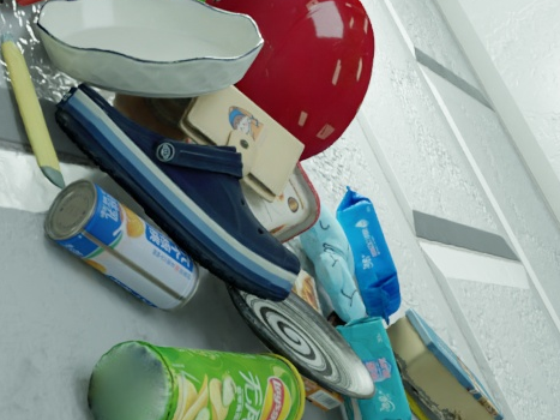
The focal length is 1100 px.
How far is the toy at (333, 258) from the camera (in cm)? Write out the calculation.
Opposite edges: (318, 217), (366, 318)
Physical size across the line of sight ≈ 12.8 cm
Size in pixels = √((366 - 318)² + (318 - 217)²) = 112 px
Distance = focal length × physical size / size in pixels = 1100 × 12.8 / 112 = 125.7 cm
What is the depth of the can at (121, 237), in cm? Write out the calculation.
Opposite edges: (53, 199), (194, 292)
Physical size across the line of sight ≈ 13.5 cm
Size in pixels = √((194 - 53)² + (292 - 199)²) = 169 px
Distance = focal length × physical size / size in pixels = 1100 × 13.5 / 169 = 87.9 cm
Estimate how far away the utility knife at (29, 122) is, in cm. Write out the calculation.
Opposite edges: (7, 38), (57, 188)
Physical size across the line of sight ≈ 13.1 cm
Size in pixels = √((57 - 7)² + (188 - 38)²) = 158 px
Distance = focal length × physical size / size in pixels = 1100 × 13.1 / 158 = 91.2 cm
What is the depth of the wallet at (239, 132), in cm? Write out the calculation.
Opposite edges: (191, 100), (288, 181)
Physical size across the line of sight ≈ 11.6 cm
Size in pixels = √((288 - 191)² + (181 - 100)²) = 126 px
Distance = focal length × physical size / size in pixels = 1100 × 11.6 / 126 = 101.3 cm
